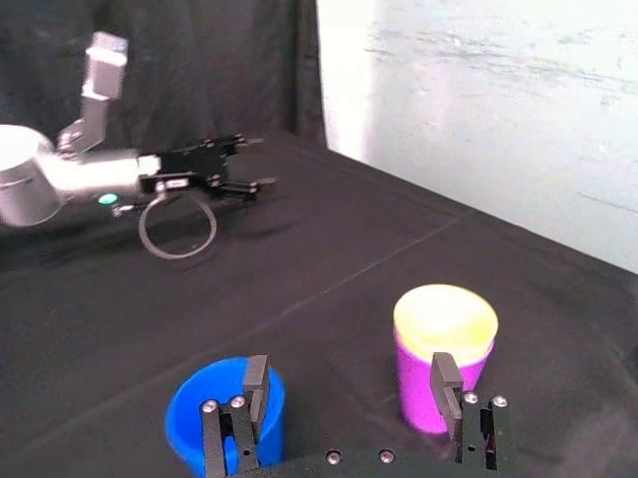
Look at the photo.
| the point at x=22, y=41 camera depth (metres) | 0.671 |
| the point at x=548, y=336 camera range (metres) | 0.356 |
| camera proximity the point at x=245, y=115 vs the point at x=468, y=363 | point at x=468, y=363 |
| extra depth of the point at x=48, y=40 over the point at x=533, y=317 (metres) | 0.309 |
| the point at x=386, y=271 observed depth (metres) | 0.455 |
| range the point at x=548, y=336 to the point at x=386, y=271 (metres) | 0.172 |
